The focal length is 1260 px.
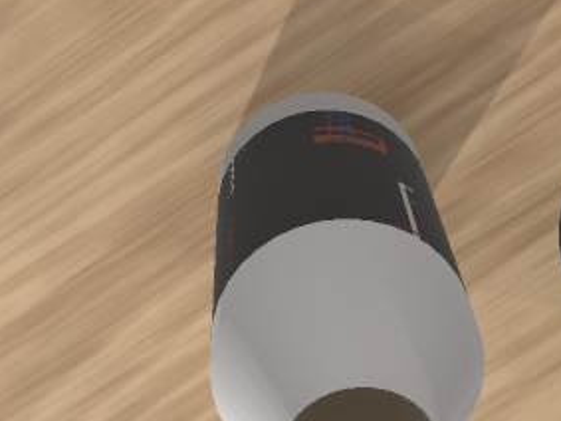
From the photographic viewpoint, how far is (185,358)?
14.74 inches

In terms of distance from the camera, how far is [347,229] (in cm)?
26.1

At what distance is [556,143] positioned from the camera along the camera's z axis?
0.350m

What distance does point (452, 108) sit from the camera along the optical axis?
0.345m

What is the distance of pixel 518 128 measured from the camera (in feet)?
1.140

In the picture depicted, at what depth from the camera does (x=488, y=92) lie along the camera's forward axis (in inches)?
13.51
